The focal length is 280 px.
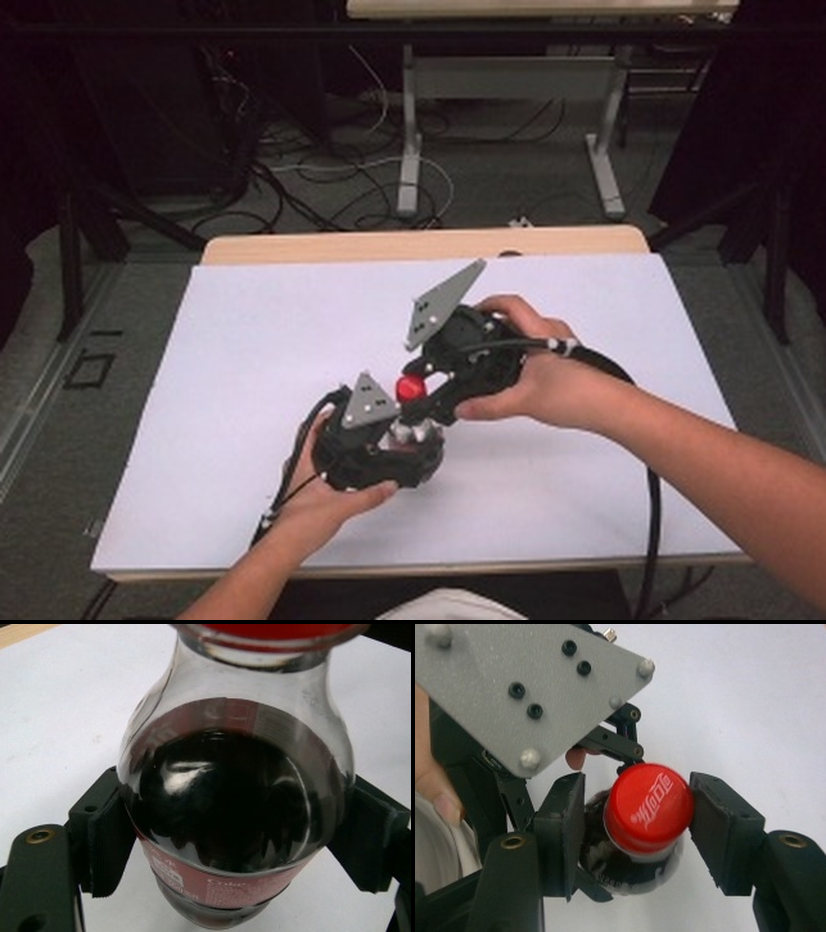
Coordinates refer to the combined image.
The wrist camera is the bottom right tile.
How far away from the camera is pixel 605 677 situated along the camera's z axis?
10.6 centimetres

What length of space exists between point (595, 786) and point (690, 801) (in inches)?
8.88

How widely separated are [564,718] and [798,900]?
0.086 m

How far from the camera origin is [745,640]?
0.417 m

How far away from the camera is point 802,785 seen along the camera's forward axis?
335 mm

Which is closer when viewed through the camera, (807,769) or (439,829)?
(439,829)

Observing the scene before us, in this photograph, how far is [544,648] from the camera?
0.096 meters

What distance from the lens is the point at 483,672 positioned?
0.297 feet

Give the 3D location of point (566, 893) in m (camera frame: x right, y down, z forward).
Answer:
(-0.015, 0.032, 0.077)

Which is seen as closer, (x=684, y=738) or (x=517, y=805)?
(x=517, y=805)

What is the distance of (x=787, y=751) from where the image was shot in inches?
13.80

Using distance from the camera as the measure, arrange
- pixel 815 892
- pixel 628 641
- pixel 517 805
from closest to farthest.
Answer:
1. pixel 815 892
2. pixel 517 805
3. pixel 628 641

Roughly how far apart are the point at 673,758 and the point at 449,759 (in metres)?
0.245

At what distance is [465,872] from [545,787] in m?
0.123

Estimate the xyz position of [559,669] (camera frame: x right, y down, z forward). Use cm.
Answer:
(-2.2, -3.9, 9.9)

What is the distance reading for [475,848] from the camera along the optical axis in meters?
0.311

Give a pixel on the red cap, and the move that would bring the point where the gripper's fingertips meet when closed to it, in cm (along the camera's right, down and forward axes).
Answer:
[649, 807], offset (0.4, 0.3, -2.1)

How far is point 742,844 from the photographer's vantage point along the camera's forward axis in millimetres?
73
